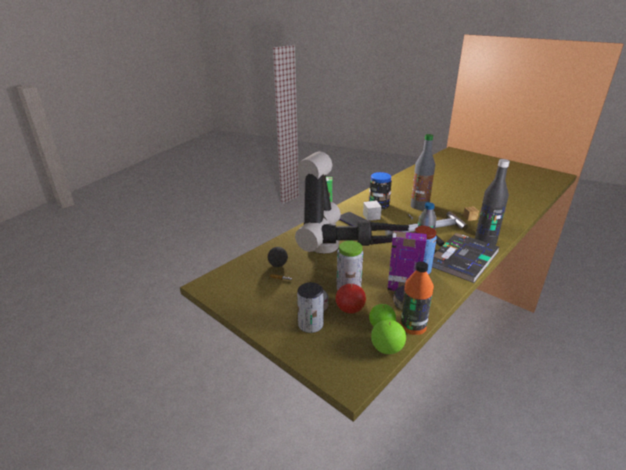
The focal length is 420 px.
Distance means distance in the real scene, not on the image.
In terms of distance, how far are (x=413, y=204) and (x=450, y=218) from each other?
0.180 m

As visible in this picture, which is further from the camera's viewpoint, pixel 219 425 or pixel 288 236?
pixel 219 425

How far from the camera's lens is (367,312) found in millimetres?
1174

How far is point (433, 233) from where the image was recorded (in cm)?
125.9

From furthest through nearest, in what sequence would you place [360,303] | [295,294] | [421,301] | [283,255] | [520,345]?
1. [520,345]
2. [283,255]
3. [295,294]
4. [360,303]
5. [421,301]

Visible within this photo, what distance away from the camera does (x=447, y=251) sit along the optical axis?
140.4cm

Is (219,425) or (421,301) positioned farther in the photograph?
(219,425)

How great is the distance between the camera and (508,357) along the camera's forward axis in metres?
2.156

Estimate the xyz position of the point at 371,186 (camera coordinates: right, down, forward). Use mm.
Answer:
(235, -194, 1692)

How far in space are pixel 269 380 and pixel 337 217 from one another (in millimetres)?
1029

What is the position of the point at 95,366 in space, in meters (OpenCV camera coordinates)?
(-1.102, 0.665, 2.127)

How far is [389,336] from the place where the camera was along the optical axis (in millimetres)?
996

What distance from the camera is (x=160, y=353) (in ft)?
7.209

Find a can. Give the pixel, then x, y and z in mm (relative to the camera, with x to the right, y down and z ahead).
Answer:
(310, 307), at (-7, 182, 1057)

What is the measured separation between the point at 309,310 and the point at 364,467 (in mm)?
971

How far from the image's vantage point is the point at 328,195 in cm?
137.7

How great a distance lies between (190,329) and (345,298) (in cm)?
149.3

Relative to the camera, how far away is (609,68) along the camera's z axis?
5.879ft

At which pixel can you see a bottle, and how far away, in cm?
(423, 176), 164.4 cm

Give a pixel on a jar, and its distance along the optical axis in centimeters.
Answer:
(380, 189), 166.9 centimeters
